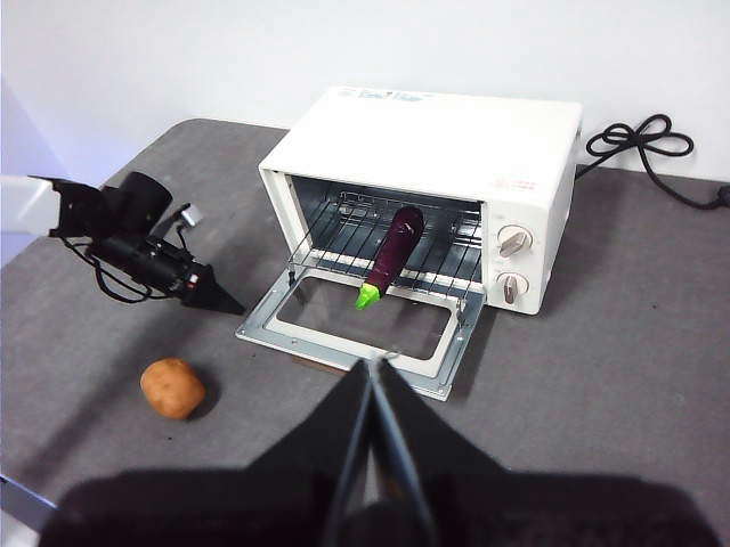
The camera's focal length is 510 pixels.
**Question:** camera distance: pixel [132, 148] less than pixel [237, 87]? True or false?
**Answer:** False

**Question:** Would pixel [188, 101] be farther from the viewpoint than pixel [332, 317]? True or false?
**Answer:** True

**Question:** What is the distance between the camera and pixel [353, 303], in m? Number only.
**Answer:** 0.742

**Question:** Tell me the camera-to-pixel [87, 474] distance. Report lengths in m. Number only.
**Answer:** 0.615

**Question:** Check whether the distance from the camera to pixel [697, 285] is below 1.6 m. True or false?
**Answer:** True

